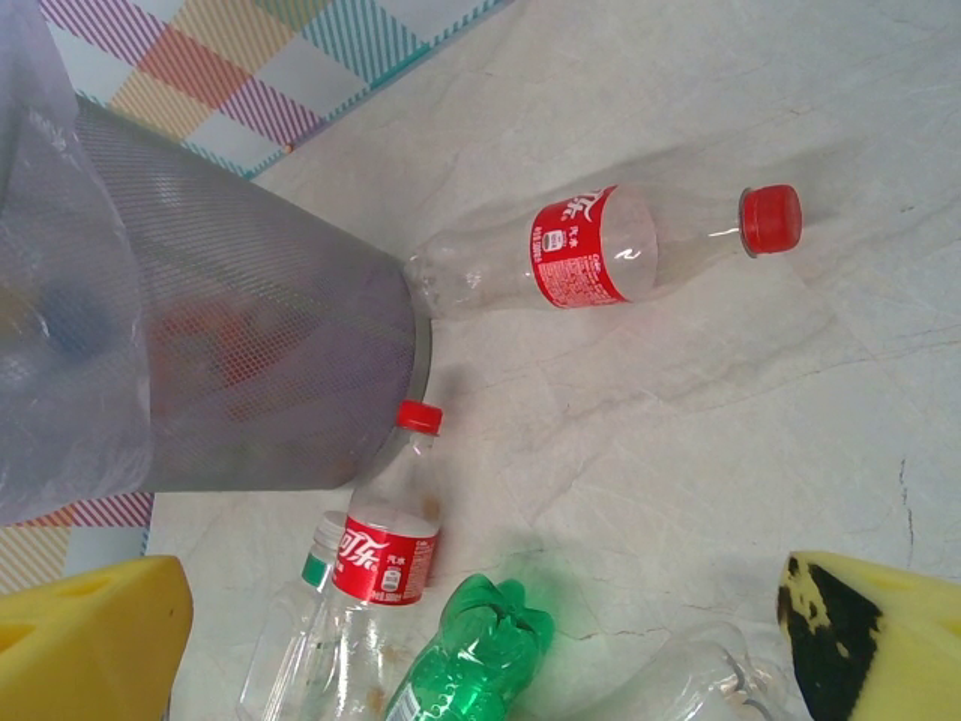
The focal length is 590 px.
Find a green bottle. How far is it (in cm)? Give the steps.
Pixel: (488, 646)
Edges: (433, 639), (521, 690)
Span in pixels = sqrt((521 - 433)**2 + (690 - 639)**2) = 102 px
True span ~ 5.4 cm
Depth = focal length * true span / span in pixels = 590 * 5.4 / 102 = 31.2 cm
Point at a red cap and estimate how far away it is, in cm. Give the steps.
Pixel: (769, 209)
Edges: (768, 187), (774, 253)
Span in pixels = sqrt((774 - 768)**2 + (253 - 187)**2) = 66 px
True span ~ 2.9 cm
Depth = focal length * true span / span in pixels = 590 * 2.9 / 66 = 25.9 cm
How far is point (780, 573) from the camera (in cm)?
26.6
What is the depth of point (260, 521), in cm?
57.7
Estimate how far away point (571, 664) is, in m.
0.326
